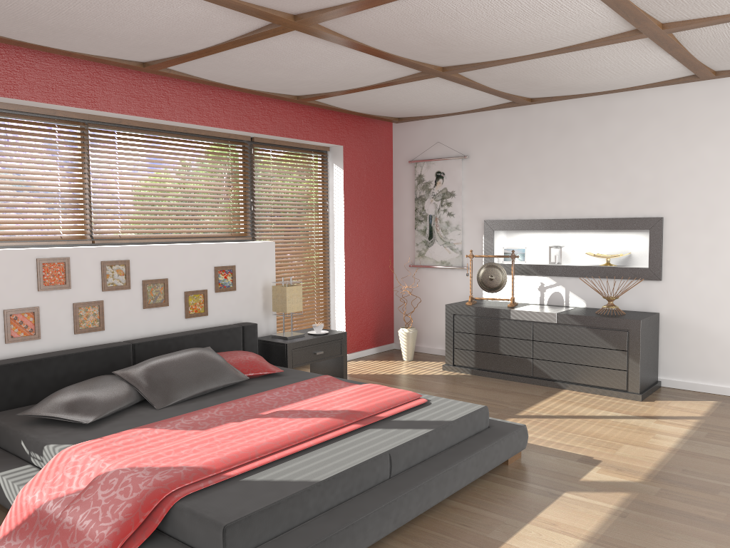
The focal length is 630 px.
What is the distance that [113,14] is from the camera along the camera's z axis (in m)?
3.00

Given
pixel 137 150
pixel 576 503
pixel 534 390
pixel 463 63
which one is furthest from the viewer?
pixel 534 390

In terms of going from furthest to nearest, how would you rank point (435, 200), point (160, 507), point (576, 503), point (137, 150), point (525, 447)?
point (435, 200) > point (137, 150) > point (525, 447) > point (576, 503) > point (160, 507)

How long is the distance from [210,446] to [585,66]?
10.7 ft

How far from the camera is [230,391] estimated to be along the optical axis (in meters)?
3.90

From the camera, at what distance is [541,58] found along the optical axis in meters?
3.99

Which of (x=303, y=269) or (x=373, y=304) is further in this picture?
(x=373, y=304)

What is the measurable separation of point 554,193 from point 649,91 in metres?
1.10

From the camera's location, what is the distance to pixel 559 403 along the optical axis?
15.3 feet

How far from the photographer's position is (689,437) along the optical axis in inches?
154

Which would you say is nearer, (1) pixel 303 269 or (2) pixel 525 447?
(2) pixel 525 447

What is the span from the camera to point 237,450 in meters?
2.70

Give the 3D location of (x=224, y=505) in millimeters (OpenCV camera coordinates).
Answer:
(-507, 838, 2289)

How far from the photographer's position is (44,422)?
330 centimetres

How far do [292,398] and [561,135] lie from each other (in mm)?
3467

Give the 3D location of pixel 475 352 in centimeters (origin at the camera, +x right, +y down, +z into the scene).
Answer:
(97, 69, 559)

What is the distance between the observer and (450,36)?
11.1 ft

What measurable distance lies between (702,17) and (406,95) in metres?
2.20

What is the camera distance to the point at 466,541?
104 inches

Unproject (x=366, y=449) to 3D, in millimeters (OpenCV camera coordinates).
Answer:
(5, 792, 2849)

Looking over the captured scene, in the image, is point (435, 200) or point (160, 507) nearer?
point (160, 507)

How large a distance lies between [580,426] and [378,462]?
193 cm

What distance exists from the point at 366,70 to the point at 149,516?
120 inches
